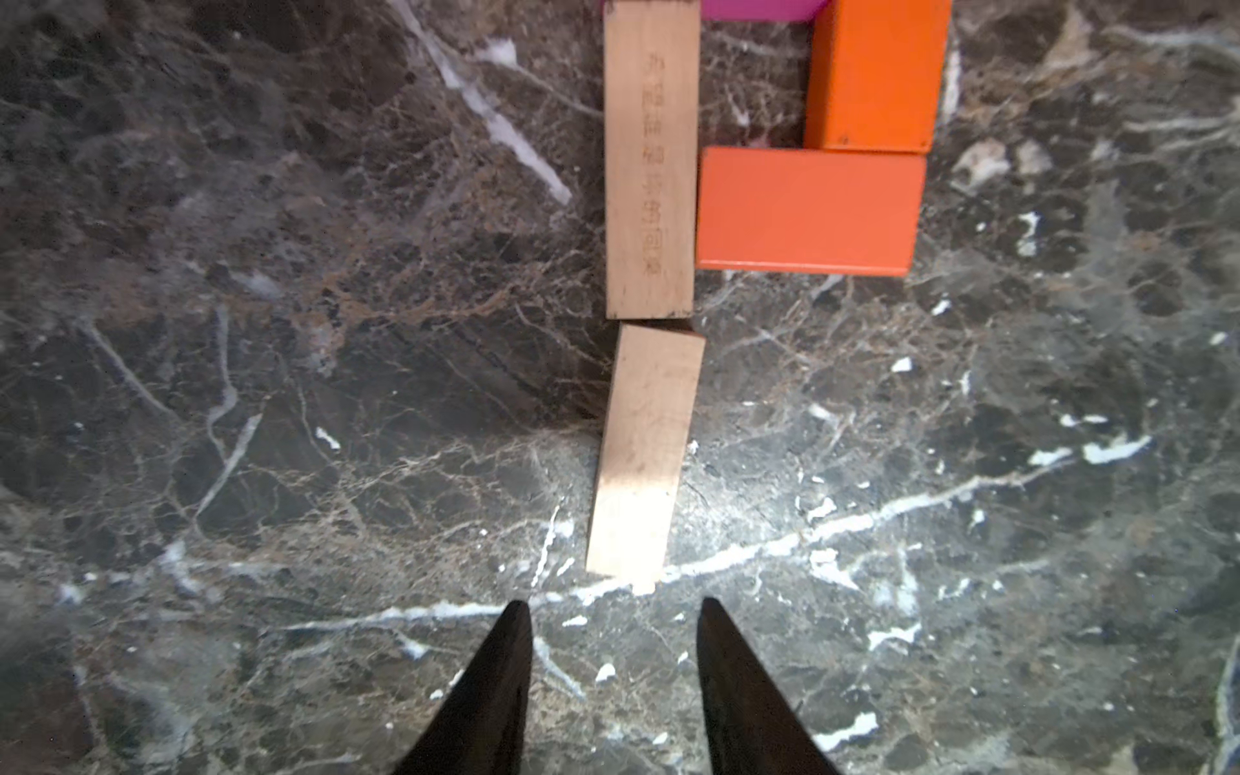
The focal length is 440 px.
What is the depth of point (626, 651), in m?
0.161
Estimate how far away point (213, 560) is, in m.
0.155
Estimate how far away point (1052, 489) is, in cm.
14.8
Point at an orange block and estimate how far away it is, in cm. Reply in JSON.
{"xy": [794, 211], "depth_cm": 11.9}
